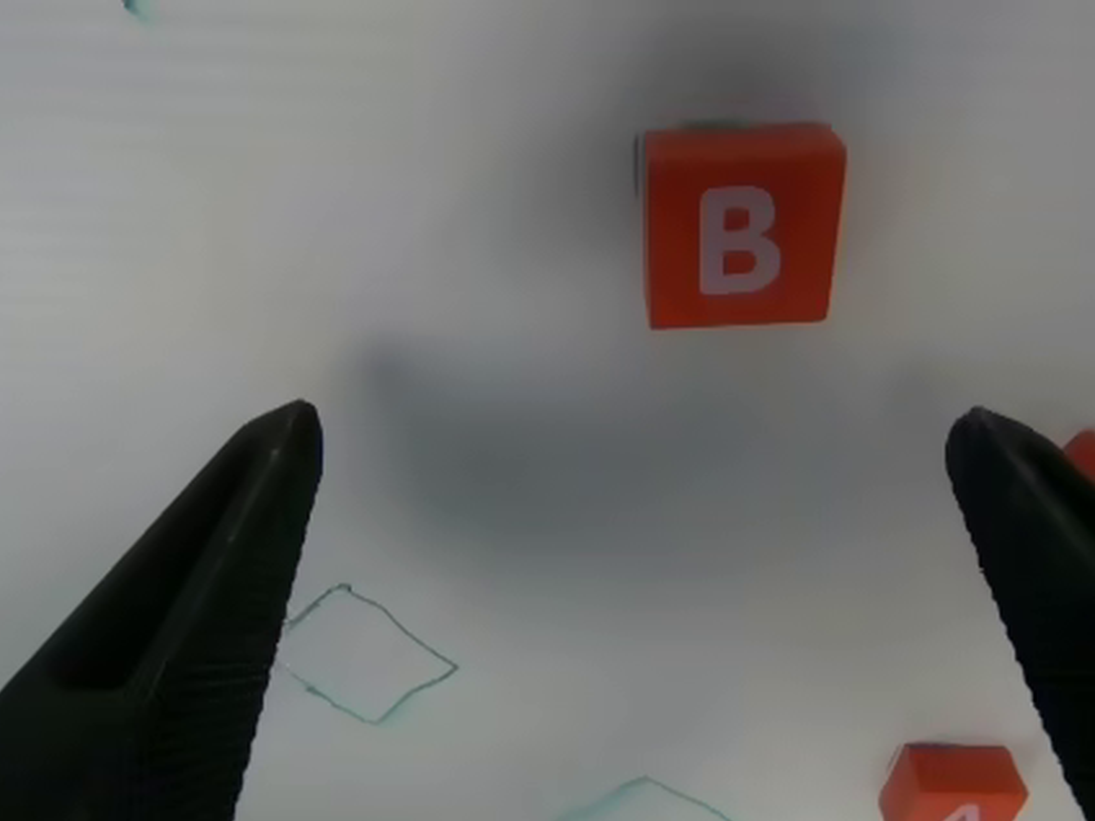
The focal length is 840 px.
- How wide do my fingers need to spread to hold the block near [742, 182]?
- 2.9 centimeters
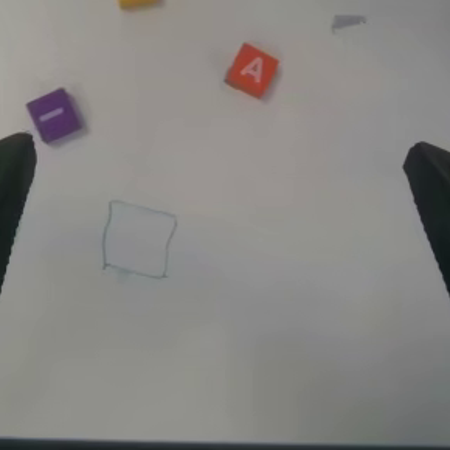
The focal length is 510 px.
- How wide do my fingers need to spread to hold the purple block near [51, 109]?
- 2.9 centimeters
